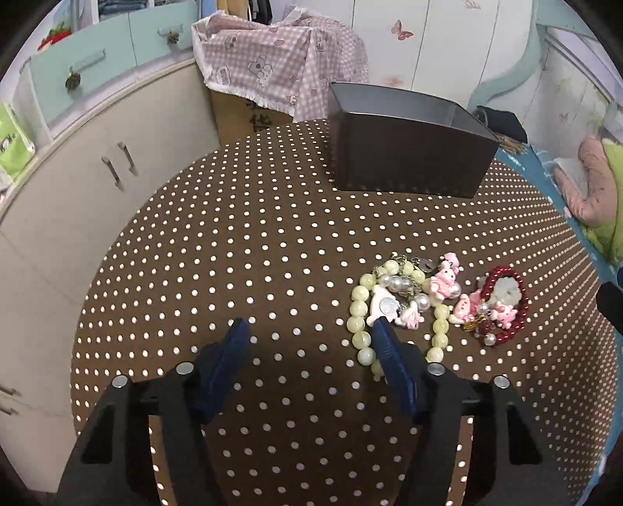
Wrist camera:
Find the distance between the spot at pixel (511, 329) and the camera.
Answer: 11.7 cm.
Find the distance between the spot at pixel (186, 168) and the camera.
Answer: 21.1 cm.
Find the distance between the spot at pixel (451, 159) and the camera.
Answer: 15.8 cm.
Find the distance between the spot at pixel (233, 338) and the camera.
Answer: 9.2 cm.
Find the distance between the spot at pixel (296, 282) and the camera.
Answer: 14.2 cm.
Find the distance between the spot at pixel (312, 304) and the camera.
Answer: 13.5 cm.
